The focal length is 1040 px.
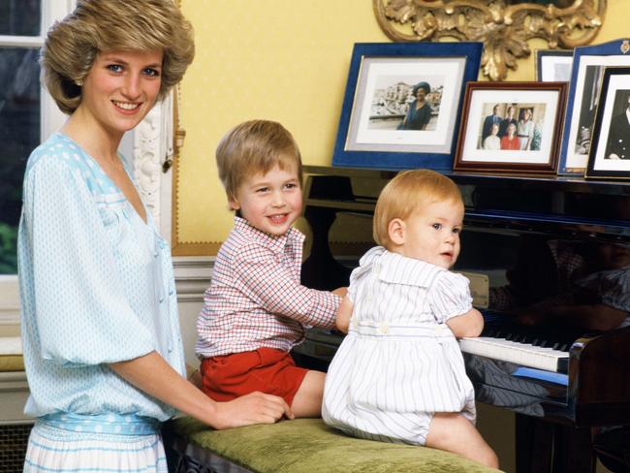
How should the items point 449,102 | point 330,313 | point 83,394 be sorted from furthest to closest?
point 449,102, point 330,313, point 83,394

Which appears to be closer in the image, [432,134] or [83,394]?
[83,394]

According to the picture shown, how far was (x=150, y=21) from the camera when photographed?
7.06ft

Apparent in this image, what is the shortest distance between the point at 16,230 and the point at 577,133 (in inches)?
73.4

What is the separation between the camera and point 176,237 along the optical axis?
3496mm

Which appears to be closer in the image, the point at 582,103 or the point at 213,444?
the point at 213,444

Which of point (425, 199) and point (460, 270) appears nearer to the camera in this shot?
point (425, 199)

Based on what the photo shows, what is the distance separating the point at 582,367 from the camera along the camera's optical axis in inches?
87.3

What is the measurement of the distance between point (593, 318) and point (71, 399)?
48.6 inches

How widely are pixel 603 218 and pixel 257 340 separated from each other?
2.89 ft

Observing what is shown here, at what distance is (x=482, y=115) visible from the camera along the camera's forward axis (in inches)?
123

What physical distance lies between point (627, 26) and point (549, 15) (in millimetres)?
305

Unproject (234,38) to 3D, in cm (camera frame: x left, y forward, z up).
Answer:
(27, 351, 67)

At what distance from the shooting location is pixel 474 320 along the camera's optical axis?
239 centimetres

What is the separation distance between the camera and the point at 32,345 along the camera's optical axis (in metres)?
2.17

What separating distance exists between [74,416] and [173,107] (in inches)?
59.1

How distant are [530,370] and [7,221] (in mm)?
1971

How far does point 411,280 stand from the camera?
2295 mm

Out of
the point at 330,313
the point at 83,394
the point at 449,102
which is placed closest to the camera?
the point at 83,394

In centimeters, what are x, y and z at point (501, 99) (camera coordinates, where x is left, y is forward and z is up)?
(-55, 309, 41)

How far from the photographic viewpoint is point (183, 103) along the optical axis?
3.47 m

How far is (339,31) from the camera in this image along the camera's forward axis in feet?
11.8

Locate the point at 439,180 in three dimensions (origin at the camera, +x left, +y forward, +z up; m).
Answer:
(-0.28, 2.32, 0.12)
